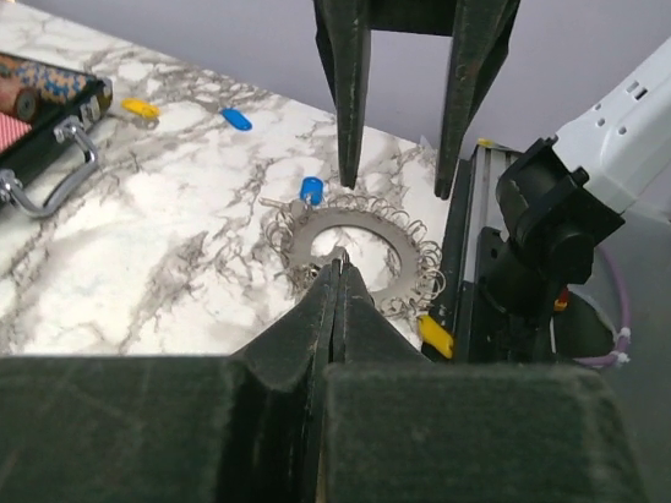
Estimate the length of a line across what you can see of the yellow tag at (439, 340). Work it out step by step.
Real size ≈ 4.0 cm
Edge pixels: (418, 321), (452, 352)
Apparent size = √((452 − 418)² + (352 − 321)²) = 46 px
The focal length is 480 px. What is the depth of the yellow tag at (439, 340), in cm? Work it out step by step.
Distance from the camera = focal length × real size ÷ apparent size = 480 × 4.0 ÷ 46 = 41.7 cm
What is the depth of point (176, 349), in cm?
32.9
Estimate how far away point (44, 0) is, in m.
0.72
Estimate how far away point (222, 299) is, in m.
0.37
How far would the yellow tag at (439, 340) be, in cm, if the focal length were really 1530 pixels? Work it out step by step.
Distance from the camera = focal length × real size ÷ apparent size = 1530 × 4.0 ÷ 46 = 133.0 cm
